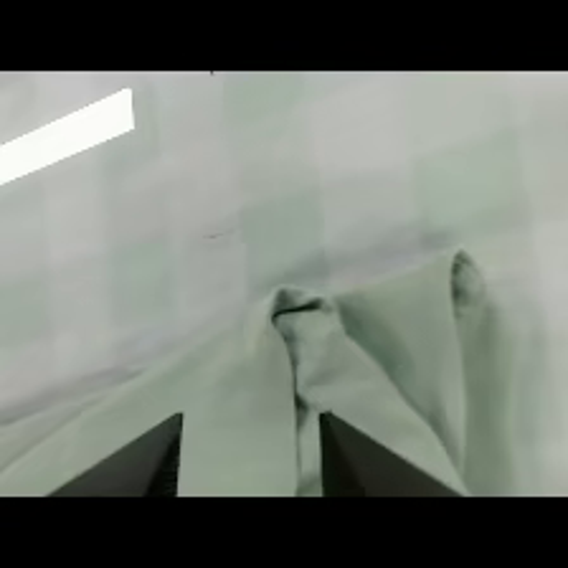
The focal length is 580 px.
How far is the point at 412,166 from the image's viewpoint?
237mm

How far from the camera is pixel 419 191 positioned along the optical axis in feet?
0.77

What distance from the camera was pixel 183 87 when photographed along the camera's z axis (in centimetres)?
29.1

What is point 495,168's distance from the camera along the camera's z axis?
8.74 inches

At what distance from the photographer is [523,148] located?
218 mm

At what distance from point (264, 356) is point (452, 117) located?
125 mm

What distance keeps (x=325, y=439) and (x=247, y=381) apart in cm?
8.7

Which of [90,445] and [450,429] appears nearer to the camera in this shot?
[450,429]

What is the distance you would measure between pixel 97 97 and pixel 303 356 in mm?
183

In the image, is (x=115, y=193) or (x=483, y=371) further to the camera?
(x=115, y=193)

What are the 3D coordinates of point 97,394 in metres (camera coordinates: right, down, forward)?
(-0.077, 0.040, 0.299)

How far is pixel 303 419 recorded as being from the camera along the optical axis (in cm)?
25.7

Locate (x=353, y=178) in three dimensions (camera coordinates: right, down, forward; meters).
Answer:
(0.046, -0.059, 0.247)

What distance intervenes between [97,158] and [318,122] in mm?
125

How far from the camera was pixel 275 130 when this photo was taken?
0.27 metres

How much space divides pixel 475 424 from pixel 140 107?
0.727ft

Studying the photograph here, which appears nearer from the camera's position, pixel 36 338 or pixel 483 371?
pixel 483 371

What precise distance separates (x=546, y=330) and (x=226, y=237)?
0.14 metres

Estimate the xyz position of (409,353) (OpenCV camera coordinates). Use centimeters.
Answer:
(6.5, 1.5, 23.3)

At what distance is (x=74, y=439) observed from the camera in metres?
0.30

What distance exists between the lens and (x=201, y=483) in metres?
0.27
